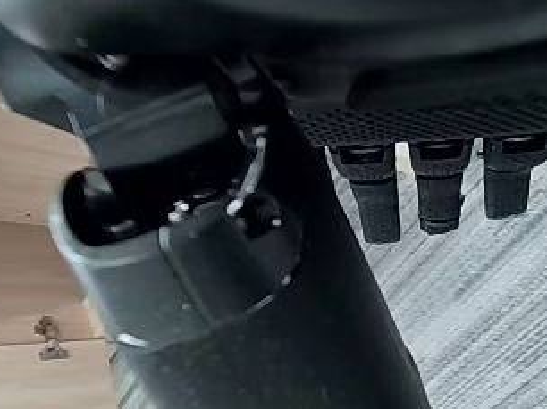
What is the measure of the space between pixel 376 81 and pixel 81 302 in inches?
52.48

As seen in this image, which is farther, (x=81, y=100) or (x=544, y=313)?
(x=544, y=313)

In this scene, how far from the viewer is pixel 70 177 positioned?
0.235 feet

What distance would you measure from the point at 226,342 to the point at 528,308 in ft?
1.96

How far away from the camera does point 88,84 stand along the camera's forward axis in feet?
0.21

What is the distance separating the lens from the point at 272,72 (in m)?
0.06

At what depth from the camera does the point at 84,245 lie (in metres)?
0.07

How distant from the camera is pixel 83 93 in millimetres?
65

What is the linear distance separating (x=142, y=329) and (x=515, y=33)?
53 mm

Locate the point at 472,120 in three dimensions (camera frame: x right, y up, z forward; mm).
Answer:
(29, 12, 77)

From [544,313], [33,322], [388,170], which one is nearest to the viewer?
[388,170]

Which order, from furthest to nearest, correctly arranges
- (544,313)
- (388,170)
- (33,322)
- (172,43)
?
(33,322)
(544,313)
(388,170)
(172,43)

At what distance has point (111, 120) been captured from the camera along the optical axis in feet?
0.21

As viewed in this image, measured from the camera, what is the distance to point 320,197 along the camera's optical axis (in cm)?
7.0

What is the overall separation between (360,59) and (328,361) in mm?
38

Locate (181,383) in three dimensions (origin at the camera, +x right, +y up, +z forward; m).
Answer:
(-0.012, -0.023, 0.070)

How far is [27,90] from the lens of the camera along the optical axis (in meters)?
0.07

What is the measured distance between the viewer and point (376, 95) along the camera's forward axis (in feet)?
0.23

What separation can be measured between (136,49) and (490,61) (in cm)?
3.8

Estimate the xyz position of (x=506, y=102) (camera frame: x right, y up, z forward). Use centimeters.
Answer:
(3.1, 1.4, 7.1)

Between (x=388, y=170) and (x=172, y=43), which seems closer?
(x=172, y=43)

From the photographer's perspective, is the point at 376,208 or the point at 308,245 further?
the point at 376,208
